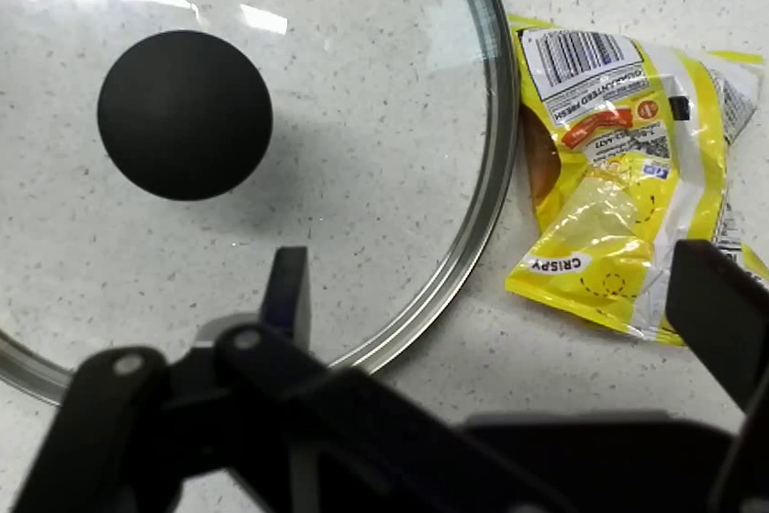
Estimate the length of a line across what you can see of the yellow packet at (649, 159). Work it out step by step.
Real size ~ 12.3 cm
Endpoints: (647, 339), (651, 43)
Size in pixels = sqrt((651 - 647)**2 + (339 - 43)**2) = 296 px
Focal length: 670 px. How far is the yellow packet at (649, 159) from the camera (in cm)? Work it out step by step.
Depth = focal length * real size / size in pixels = 670 * 12.3 / 296 = 27.8 cm
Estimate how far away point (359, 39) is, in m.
0.300
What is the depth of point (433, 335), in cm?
32.4
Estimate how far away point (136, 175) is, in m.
0.228
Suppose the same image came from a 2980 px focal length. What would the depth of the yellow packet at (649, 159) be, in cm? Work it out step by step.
Depth = focal length * real size / size in pixels = 2980 * 12.3 / 296 = 123.8 cm
